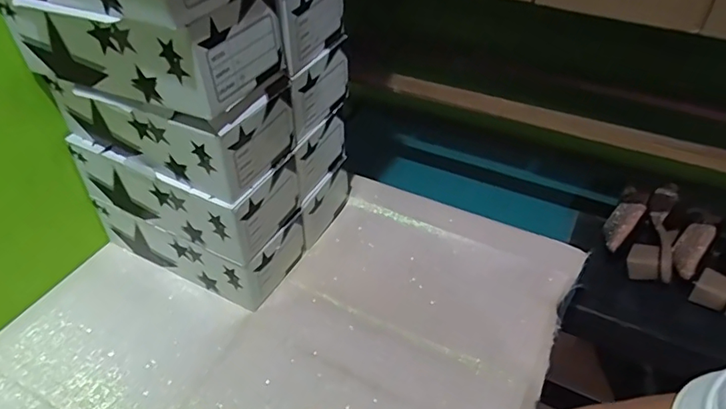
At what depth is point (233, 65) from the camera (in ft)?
1.578

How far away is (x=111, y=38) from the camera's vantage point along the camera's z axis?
0.470 m

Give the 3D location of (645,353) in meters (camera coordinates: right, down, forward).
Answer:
(0.447, 0.236, 0.812)

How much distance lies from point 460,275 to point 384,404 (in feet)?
0.753

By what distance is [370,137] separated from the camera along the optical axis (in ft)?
4.199

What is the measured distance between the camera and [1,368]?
608mm

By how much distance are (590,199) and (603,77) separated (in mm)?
295

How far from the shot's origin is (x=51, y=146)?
0.633 metres

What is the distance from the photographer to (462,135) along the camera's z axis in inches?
48.05

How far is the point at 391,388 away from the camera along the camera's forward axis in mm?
592

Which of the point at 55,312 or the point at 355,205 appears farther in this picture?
the point at 355,205

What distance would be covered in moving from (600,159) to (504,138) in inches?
8.17

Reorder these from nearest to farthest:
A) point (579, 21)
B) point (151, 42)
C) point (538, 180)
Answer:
point (151, 42), point (579, 21), point (538, 180)

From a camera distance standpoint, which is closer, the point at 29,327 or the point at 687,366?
the point at 29,327

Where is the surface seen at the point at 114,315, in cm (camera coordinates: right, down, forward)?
(-32.7, 14.5, 67.5)

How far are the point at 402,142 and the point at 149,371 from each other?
801mm

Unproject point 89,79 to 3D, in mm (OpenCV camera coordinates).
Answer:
(-282, -128, 530)

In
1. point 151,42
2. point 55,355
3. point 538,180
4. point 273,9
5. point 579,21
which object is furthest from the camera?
point 538,180

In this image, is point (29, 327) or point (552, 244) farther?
point (552, 244)

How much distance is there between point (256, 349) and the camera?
2.079 ft

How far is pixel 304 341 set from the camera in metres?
0.633

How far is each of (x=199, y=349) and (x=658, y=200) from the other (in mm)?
838

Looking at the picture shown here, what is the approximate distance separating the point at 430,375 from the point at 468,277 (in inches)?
6.84
